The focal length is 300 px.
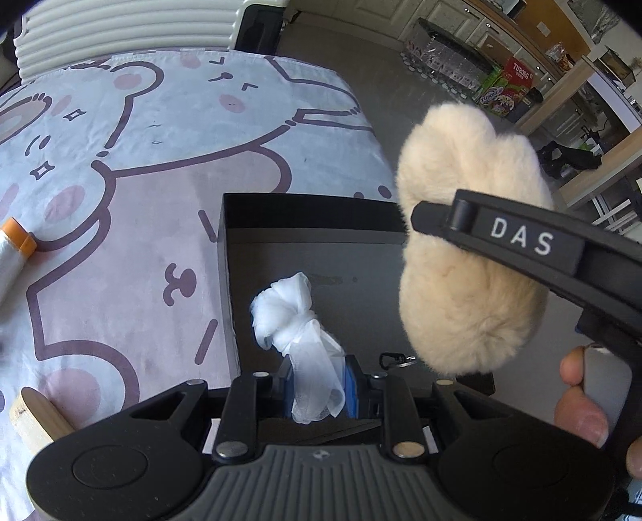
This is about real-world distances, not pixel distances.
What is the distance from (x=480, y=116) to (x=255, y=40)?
1.497 ft

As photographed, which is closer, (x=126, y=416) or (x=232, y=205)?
(x=126, y=416)

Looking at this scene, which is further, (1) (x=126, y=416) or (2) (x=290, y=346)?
(2) (x=290, y=346)

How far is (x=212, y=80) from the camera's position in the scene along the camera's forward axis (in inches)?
12.87

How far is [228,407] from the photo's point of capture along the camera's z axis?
0.255 ft

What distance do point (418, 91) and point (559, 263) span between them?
1214mm

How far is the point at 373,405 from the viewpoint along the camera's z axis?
97 mm

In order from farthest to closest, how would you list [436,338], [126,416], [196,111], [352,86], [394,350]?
[352,86]
[196,111]
[394,350]
[436,338]
[126,416]

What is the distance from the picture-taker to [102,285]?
198 mm

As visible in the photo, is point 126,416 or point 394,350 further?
point 394,350

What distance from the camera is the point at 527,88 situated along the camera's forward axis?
40.41 inches

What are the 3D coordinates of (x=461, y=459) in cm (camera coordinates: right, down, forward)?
(3.1, 3.7, 5.3)

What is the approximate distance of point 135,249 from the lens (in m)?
0.218

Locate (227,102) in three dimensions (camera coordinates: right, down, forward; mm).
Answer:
(-119, -244, 317)

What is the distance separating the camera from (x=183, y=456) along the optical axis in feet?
0.179

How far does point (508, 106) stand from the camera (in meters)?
1.167

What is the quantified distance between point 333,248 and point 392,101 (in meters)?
0.820

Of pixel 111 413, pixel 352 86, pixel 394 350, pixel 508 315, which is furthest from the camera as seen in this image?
pixel 352 86

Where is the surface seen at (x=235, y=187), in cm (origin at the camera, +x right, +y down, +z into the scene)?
(-8.2, -10.3, 27.3)

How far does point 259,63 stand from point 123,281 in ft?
1.300

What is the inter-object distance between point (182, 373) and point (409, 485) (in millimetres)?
195

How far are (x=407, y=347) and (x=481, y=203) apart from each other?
0.658ft

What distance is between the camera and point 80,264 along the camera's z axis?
195 millimetres
